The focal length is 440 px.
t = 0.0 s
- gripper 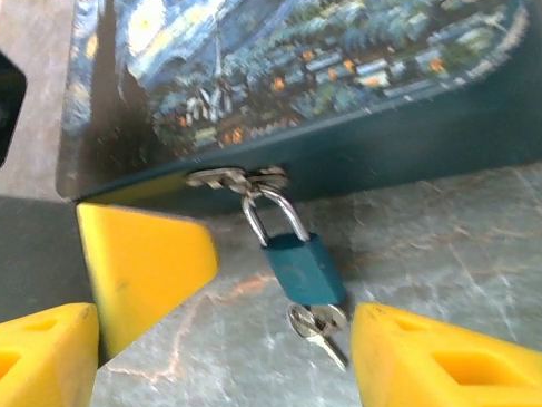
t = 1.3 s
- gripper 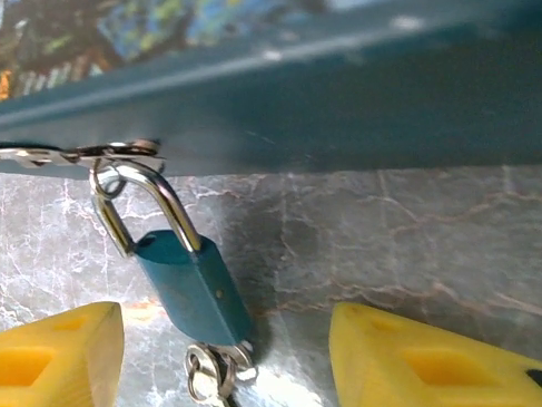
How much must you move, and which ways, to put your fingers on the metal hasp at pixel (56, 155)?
The fingertips need to go 2.9 centimetres left, 4.1 centimetres up and 0.2 centimetres back.
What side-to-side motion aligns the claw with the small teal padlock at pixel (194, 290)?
Should be 0.7 centimetres left.
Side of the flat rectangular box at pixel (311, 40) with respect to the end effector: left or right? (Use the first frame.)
Right, as far as I can tell.
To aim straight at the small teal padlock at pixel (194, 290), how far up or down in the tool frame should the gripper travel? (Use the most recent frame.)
Looks like 0.5 centimetres up.
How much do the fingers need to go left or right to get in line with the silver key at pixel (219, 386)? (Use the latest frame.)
Probably 0.2 centimetres left.
